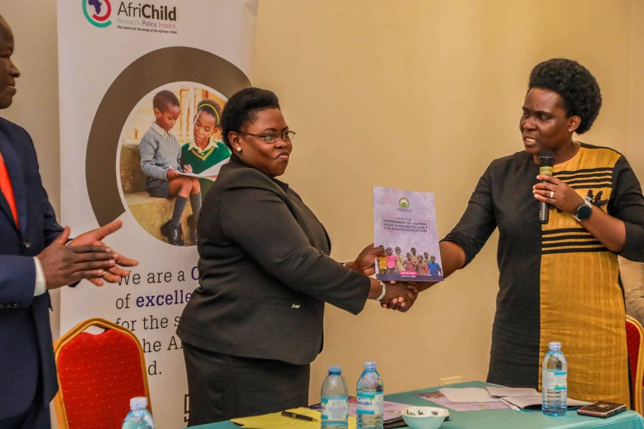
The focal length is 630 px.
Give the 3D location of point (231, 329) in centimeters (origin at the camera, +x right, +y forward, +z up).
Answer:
(-33, 235, -43)

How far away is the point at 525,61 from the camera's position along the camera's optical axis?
482cm

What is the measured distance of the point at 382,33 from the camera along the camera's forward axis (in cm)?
414

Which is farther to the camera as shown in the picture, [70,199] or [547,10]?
[547,10]

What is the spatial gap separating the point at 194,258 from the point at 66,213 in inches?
25.4

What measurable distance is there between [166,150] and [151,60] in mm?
443

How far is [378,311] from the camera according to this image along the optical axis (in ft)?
13.7

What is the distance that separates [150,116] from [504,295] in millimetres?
1854

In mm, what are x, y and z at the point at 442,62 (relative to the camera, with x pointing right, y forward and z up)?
(843, 4422, 1061)

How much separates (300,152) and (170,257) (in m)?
1.13

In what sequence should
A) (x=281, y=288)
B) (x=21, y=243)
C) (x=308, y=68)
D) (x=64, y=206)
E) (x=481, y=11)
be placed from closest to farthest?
(x=21, y=243)
(x=281, y=288)
(x=64, y=206)
(x=308, y=68)
(x=481, y=11)

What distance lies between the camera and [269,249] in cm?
234

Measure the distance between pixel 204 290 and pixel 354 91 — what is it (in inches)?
79.9

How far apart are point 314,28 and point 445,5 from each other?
3.63 ft

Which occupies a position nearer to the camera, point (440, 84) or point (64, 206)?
point (64, 206)

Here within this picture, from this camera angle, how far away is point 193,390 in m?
2.47

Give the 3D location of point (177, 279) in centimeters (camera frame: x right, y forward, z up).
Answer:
(-71, 313, -32)

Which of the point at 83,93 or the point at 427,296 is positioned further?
the point at 427,296

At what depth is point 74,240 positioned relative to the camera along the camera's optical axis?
2.07 meters

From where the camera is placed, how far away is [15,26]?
301 centimetres

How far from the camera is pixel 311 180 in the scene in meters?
3.91

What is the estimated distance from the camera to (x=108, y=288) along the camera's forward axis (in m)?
2.95

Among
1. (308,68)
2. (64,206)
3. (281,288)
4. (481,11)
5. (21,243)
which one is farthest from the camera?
(481,11)
